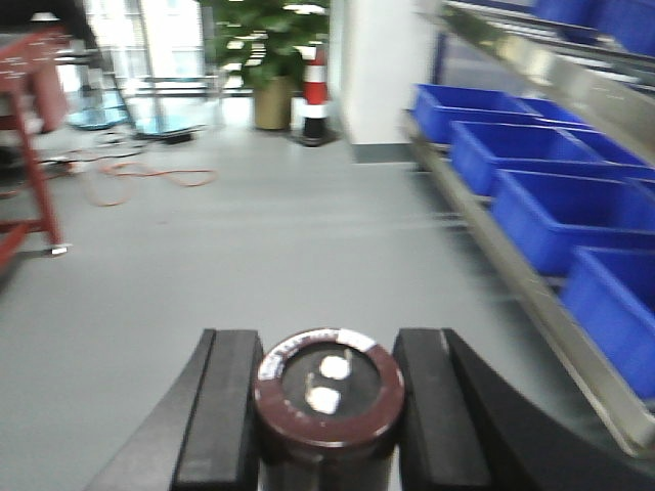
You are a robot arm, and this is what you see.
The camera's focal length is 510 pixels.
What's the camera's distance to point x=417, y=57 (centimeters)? 236.6cm
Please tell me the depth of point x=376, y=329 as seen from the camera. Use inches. 64.3in
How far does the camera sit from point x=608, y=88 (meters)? 1.089m
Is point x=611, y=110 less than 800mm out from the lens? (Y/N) N
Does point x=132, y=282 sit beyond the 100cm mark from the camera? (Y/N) Y
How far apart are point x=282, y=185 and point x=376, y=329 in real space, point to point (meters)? 1.008m
